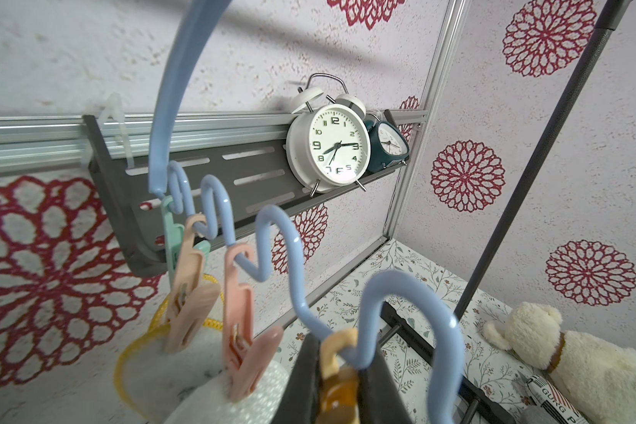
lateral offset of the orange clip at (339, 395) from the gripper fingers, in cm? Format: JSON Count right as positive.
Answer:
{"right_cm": -0.2}
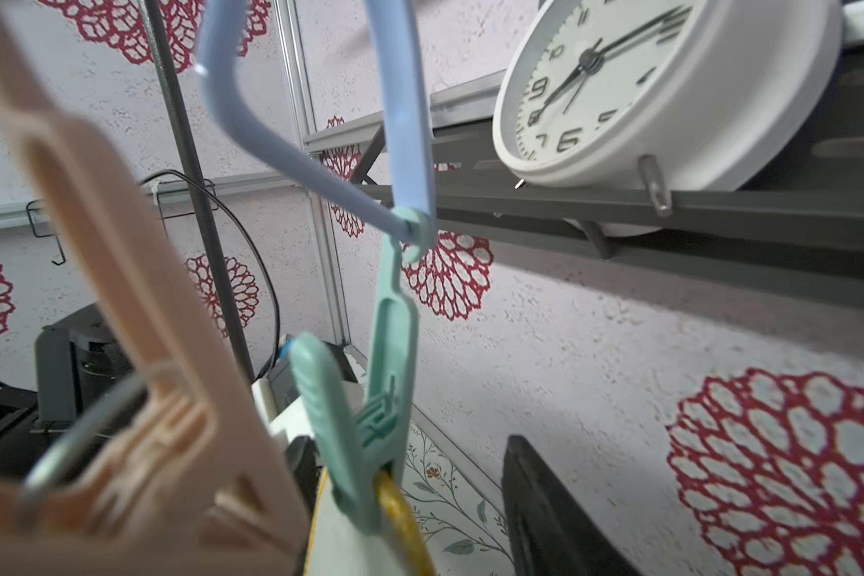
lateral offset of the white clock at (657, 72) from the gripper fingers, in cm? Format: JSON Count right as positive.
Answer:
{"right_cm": 7.3}
